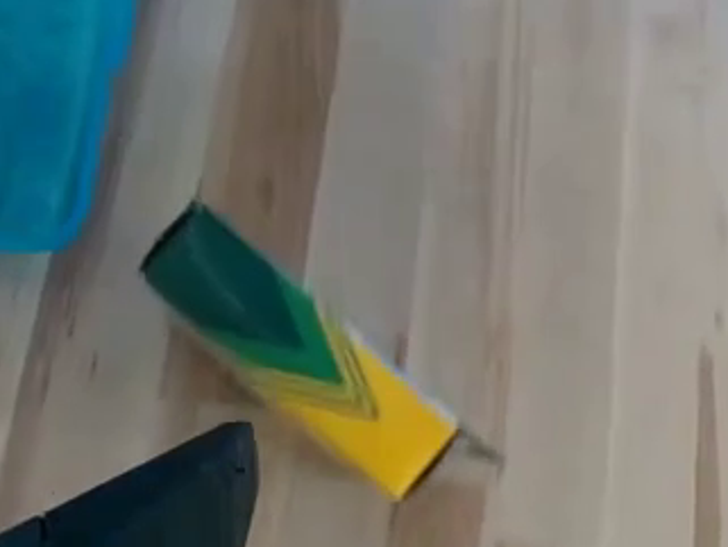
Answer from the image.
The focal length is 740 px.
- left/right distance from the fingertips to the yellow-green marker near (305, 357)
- 2.2 inches left
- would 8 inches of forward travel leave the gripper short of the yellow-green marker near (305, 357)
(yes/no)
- no
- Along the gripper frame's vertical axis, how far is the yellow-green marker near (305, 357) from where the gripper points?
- 1.0 inches down
